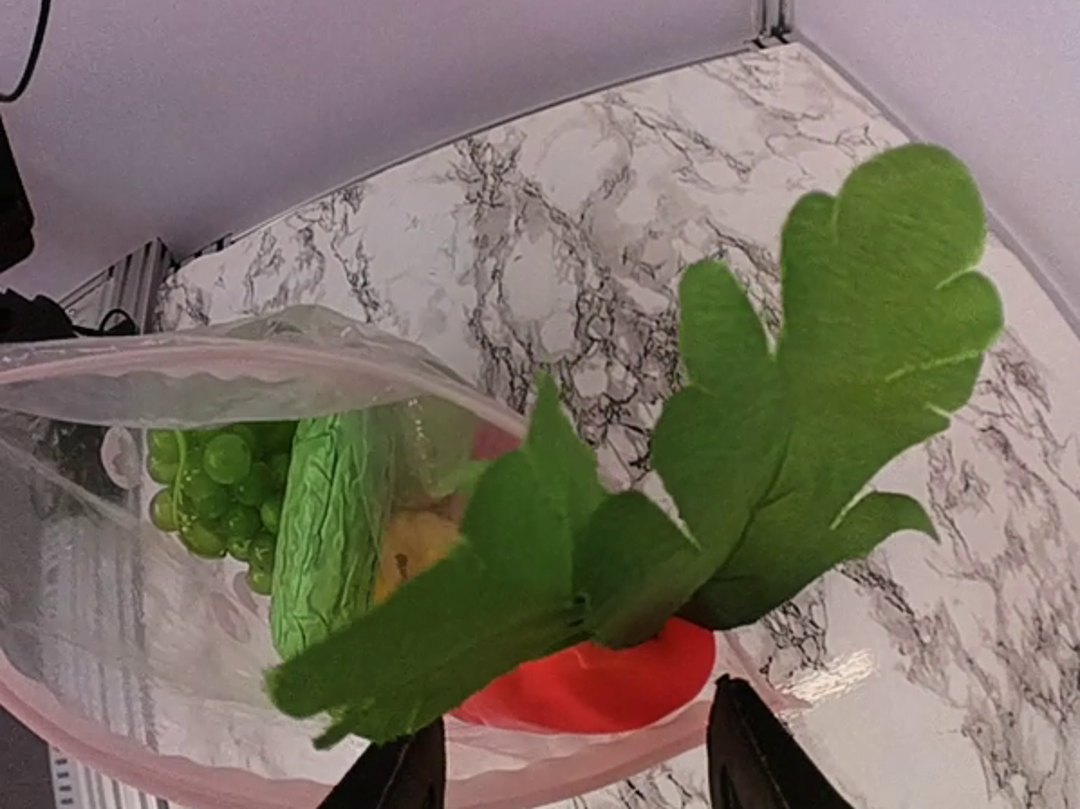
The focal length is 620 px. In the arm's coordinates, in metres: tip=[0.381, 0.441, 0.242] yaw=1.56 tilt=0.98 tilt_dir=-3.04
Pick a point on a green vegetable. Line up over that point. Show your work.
Green vegetable: at (335, 519)
Where the gripper would land: (586, 720)
Error right in the image ≈ -0.095 m
Error up in the image ≈ 0.066 m
Image right, in the arm's axes = (cos(yaw), sin(yaw)) = (cos(1.56), sin(1.56)) = (0.011, 1.000)
Image up, in the arm's axes = (-sin(yaw), cos(yaw)) = (-1.000, 0.011)
Move = error right × image right + error up × image up = -0.095 × (0.011, 1.000) + 0.066 × (-1.000, 0.011) = (-0.067, -0.094) m
New position = tip + move = (0.381, 0.441) + (-0.067, -0.094) = (0.314, 0.347) m
Distance to move = √((-0.067)² + (-0.094)²) = 0.115 m
Lined up before moving (within 0.02 m)? 0.115 ≥ 0.02, so no
